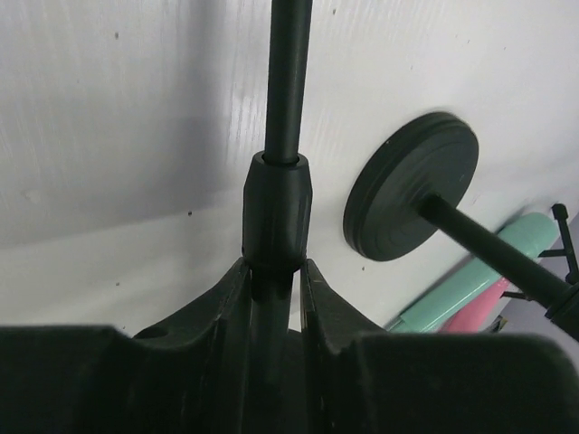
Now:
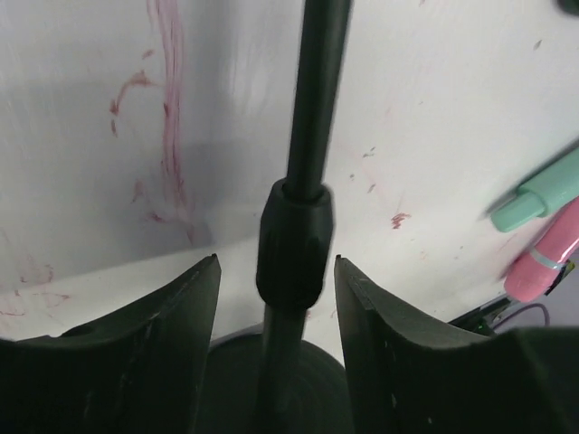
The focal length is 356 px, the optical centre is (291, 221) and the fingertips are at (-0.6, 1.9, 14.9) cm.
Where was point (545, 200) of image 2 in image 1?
[413, 329]
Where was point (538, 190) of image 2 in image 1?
[408, 321]
